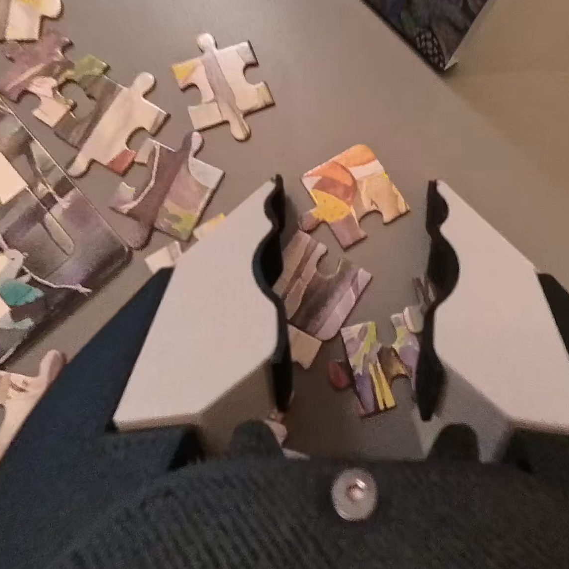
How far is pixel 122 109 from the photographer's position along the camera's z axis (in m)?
0.17

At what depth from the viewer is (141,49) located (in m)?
0.17

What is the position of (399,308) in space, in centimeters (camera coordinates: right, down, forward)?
(4.5, 0.7, 15.0)

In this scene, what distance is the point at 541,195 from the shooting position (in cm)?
14.1

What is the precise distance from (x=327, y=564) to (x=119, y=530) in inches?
0.97

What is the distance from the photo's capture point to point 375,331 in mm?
151

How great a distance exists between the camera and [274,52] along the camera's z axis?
159 mm

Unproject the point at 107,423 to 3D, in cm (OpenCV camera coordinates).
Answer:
(-2.6, 2.0, 7.2)

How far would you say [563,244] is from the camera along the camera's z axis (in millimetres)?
140

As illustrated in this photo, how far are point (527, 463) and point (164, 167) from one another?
0.15 meters

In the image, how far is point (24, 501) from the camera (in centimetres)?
6.6

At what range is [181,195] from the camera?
16.2 cm

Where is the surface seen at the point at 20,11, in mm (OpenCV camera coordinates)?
(-109, -118, 174)

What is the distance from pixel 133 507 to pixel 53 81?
17.6 cm

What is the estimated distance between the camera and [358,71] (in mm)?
153
